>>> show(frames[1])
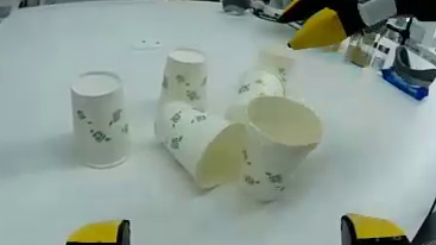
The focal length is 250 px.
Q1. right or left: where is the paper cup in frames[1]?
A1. Right.

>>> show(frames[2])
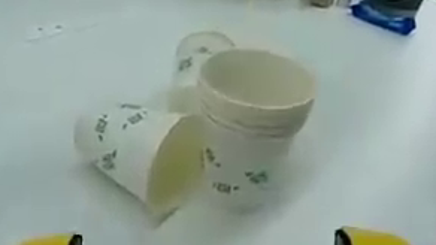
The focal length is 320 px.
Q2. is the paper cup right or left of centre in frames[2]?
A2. Left.

